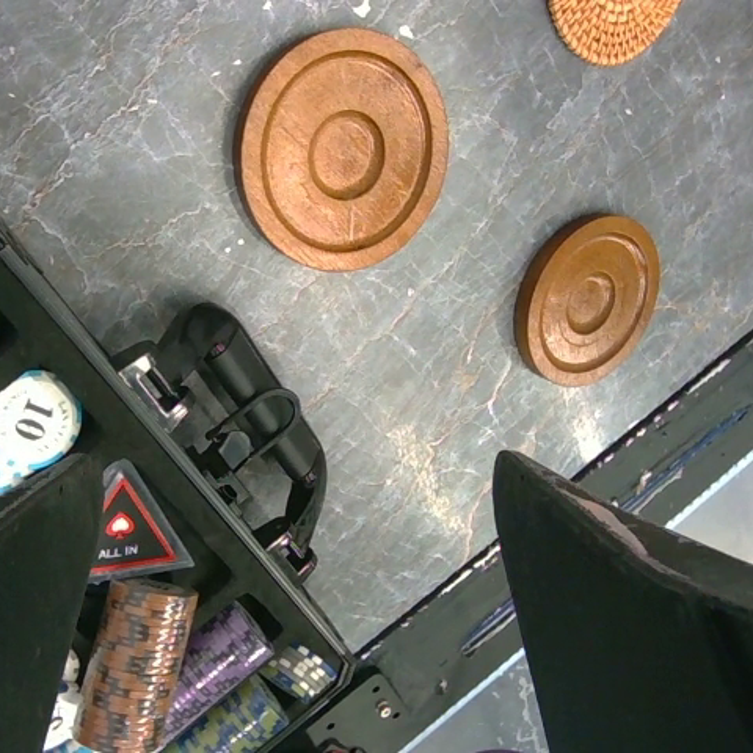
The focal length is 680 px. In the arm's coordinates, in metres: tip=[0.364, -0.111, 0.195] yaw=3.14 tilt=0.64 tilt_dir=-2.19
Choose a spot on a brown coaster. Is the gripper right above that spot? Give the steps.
Brown coaster: pixel (344, 129)
Where the gripper would land: (136, 282)
Offset right in the image: about 0.101 m
Offset up in the image: about 0.064 m
Image right, in the arm's axes = (cos(yaw), sin(yaw)) = (cos(3.14), sin(3.14)) = (-1.000, 0.002)
Image up, in the arm's axes = (-sin(yaw), cos(yaw)) = (-0.002, -1.000)
Move = offset right * image right + offset up * image up = 0.101 * (-1.000, 0.002) + 0.064 * (-0.002, -1.000) = (-0.101, -0.064) m
Target = tip + move = (0.364, -0.111) + (-0.101, -0.064) = (0.263, -0.175) m
Distance to move = sqrt((-0.101)^2 + (-0.064)^2) = 0.120 m
Lined up (within 0.02 m)? 0.120 >= 0.02, so no
